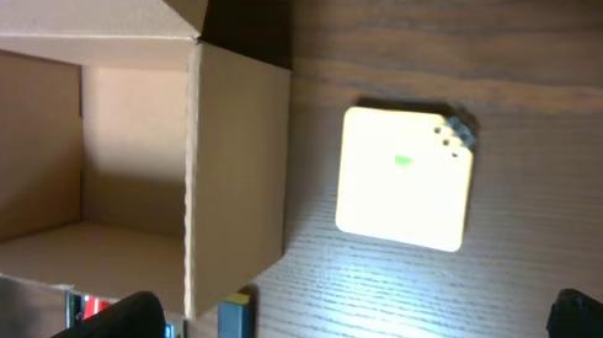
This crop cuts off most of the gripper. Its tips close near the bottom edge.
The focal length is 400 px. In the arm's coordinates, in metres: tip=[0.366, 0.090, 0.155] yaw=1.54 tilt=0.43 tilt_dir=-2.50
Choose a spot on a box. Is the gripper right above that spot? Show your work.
Box: at (124, 118)
Going straight down, the gripper lands at: (424, 211)
Gap right in the image ~ -0.235 m
Gap up in the image ~ 0.061 m
Image right, in the arm's axes = (cos(yaw), sin(yaw)) = (cos(1.54), sin(1.54)) = (0.031, 1.000)
Image up, in the arm's axes = (-sin(yaw), cos(yaw)) = (-1.000, 0.031)
Move = gap right * image right + gap up * image up = -0.235 * (0.031, 1.000) + 0.061 * (-1.000, 0.031) = (-0.068, -0.233) m
Target = tip + move = (0.366, 0.090) + (-0.068, -0.233) = (0.298, -0.143) m
Distance to move = sqrt((-0.068)**2 + (-0.233)**2) = 0.243 m
Lined up (within 0.02 m)? 0.243 >= 0.02, so no
